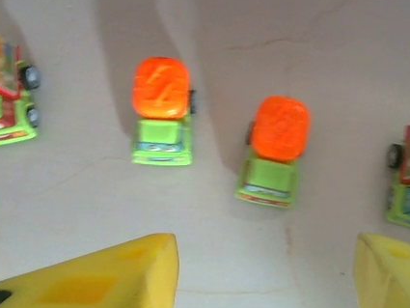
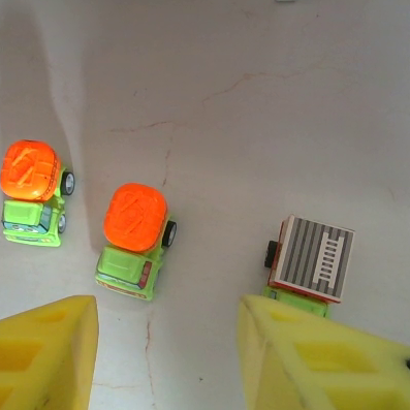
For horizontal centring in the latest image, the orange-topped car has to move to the right.
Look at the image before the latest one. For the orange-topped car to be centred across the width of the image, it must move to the left.
